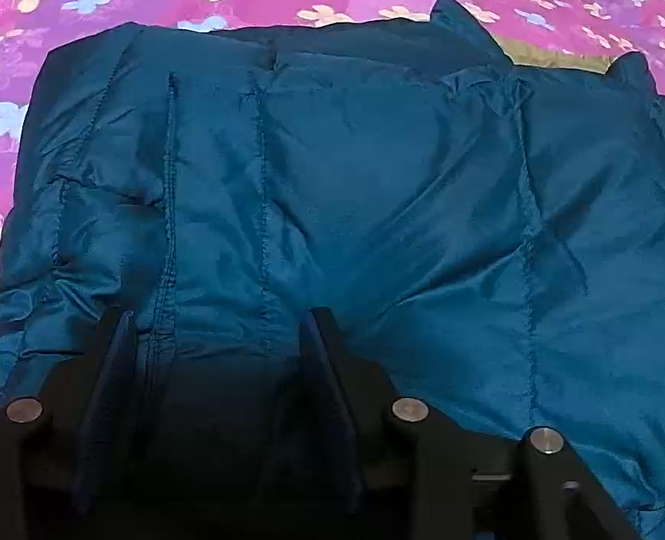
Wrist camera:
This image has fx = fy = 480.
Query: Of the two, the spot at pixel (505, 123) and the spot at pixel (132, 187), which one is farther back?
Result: the spot at pixel (505, 123)
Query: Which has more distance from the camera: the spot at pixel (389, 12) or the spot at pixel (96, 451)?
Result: the spot at pixel (389, 12)
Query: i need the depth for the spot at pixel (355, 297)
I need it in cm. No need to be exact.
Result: 12 centimetres
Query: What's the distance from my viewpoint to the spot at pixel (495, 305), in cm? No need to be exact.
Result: 13 centimetres
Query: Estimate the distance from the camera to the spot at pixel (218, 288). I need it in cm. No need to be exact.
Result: 11 centimetres
